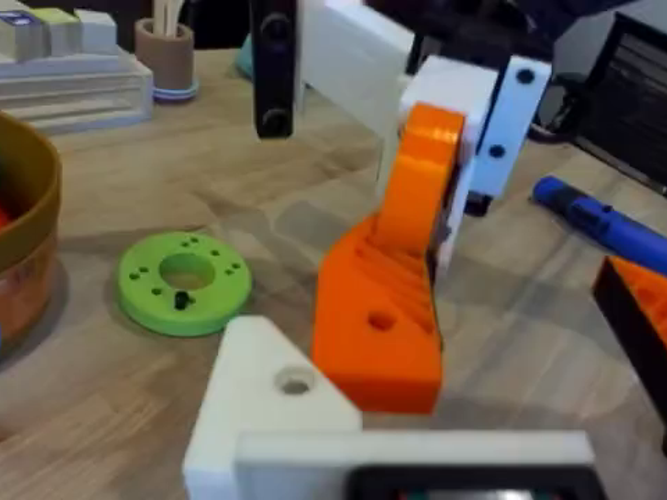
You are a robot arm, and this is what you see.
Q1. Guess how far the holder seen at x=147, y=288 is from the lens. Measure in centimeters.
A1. I'd estimate 33.2 centimeters.

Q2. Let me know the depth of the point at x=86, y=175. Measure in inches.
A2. About 17.1 inches.

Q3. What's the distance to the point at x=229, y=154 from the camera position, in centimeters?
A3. It's 52.5 centimeters away.

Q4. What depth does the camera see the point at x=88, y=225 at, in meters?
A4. Approximately 0.389 meters.

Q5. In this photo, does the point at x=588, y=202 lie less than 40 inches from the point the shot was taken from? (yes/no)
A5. Yes.

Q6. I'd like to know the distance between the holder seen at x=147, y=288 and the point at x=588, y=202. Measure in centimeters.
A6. Around 52.7 centimeters, point to point.

